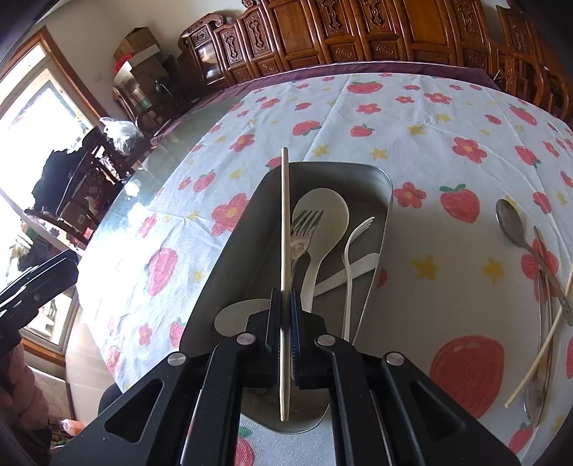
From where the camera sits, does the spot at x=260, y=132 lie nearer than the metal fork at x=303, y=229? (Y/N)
N.
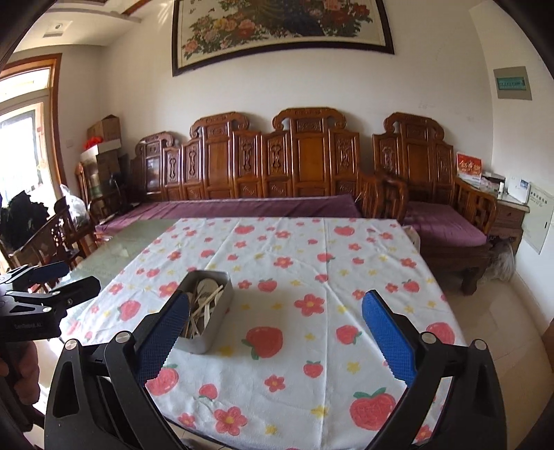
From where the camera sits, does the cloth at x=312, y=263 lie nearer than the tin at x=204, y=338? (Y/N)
N.
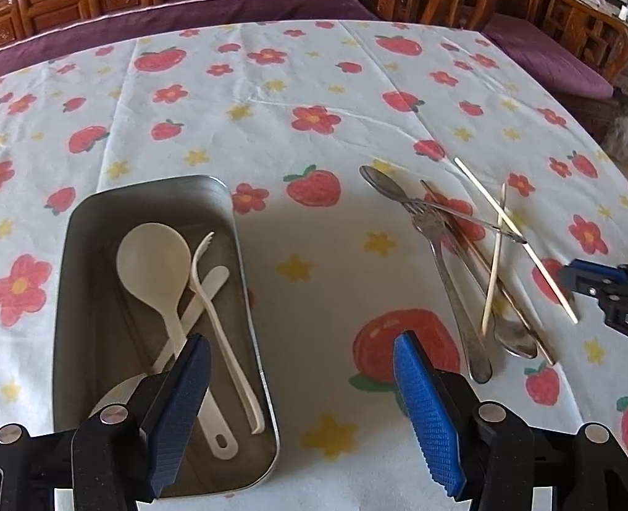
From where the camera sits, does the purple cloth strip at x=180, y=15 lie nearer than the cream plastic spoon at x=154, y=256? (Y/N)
N.
